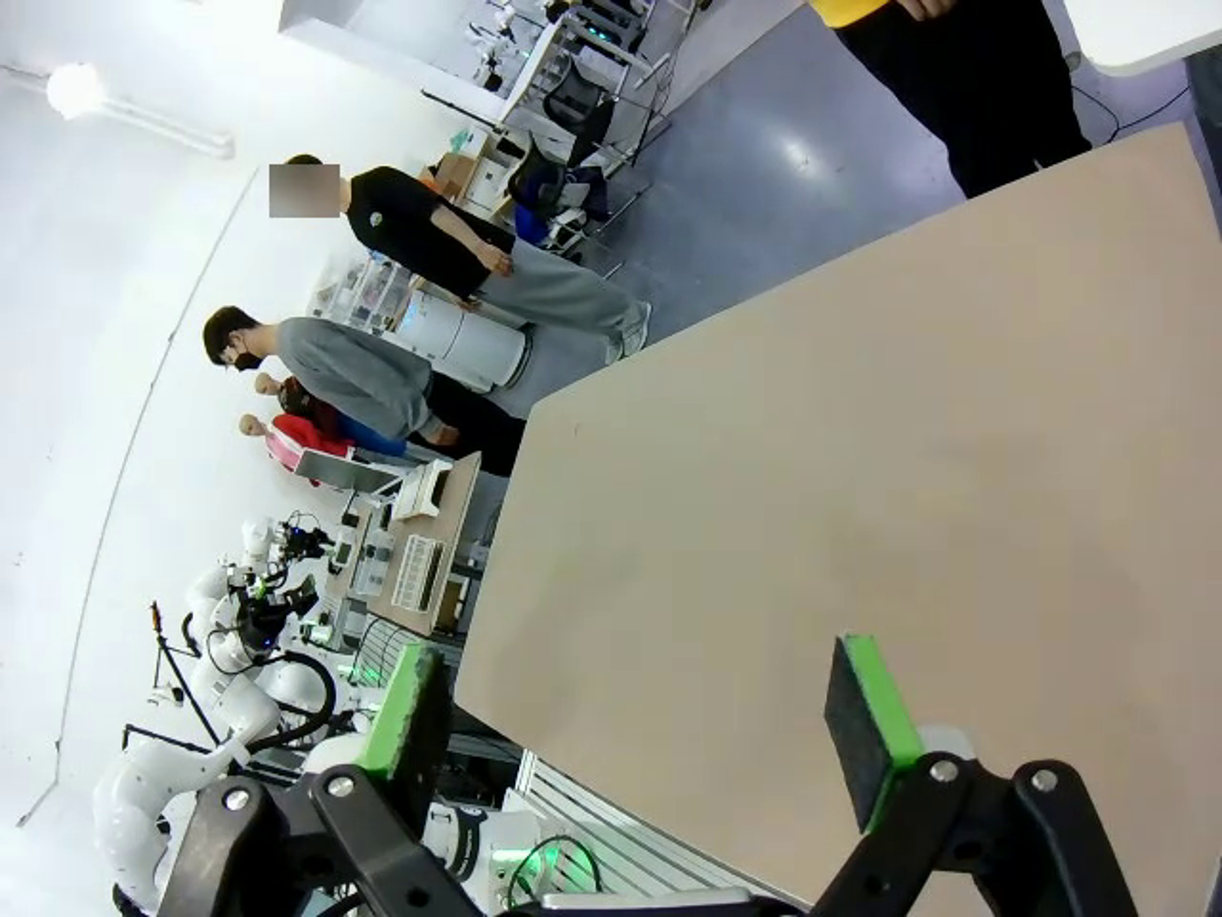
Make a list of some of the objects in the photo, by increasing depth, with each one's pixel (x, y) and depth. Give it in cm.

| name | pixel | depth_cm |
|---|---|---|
| white keyboard | [421, 554] | 218.7 |
| white tube light | [77, 90] | 286.8 |
| computer monitor | [340, 472] | 363.6 |
| cardboard box | [455, 172] | 373.4 |
| black office chair | [583, 107] | 381.6 |
| black office chair | [537, 184] | 382.3 |
| white cylindrical bin | [474, 350] | 436.5 |

